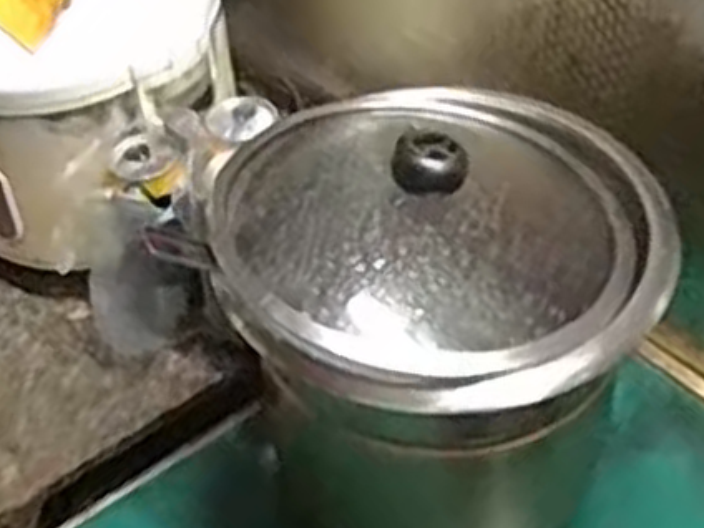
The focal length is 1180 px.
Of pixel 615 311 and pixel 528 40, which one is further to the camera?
pixel 528 40

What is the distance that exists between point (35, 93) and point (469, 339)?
44.7cm

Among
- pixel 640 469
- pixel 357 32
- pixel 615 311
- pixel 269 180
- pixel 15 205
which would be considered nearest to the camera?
pixel 615 311

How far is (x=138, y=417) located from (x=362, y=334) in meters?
0.364

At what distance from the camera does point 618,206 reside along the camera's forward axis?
27.73 inches

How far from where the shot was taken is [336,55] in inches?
45.77

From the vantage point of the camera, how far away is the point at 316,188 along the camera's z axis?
690 millimetres

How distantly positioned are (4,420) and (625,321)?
523 mm

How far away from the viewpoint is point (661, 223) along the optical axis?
695 mm

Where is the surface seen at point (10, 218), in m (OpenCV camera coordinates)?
(-0.287, -0.038, 0.969)

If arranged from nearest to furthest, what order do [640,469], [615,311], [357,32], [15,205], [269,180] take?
1. [615,311]
2. [269,180]
3. [640,469]
4. [15,205]
5. [357,32]

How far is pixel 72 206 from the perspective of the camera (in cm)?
90.9

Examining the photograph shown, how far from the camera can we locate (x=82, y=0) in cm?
88.9

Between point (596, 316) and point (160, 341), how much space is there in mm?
435

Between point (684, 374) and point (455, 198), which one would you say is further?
point (684, 374)

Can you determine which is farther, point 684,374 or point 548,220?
point 684,374

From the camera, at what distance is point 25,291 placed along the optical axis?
1.045 m

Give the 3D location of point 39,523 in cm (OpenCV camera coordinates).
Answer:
(-23.8, 19.8, 88.1)

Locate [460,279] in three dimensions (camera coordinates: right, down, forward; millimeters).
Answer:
(58, 8, 643)

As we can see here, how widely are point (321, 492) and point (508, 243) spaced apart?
25.0 centimetres

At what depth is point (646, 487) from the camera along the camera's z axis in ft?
2.706

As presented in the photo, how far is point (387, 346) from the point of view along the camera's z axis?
61.9 centimetres

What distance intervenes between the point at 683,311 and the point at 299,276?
373 millimetres
